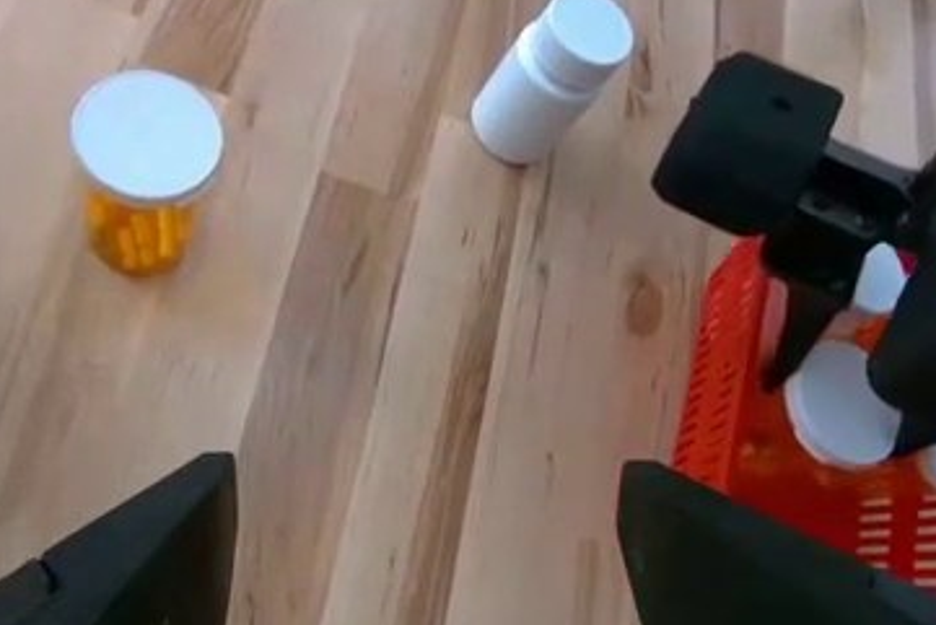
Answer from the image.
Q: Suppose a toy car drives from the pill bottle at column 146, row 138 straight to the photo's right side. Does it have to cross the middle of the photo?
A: yes
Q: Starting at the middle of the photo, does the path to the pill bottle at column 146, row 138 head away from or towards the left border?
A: towards
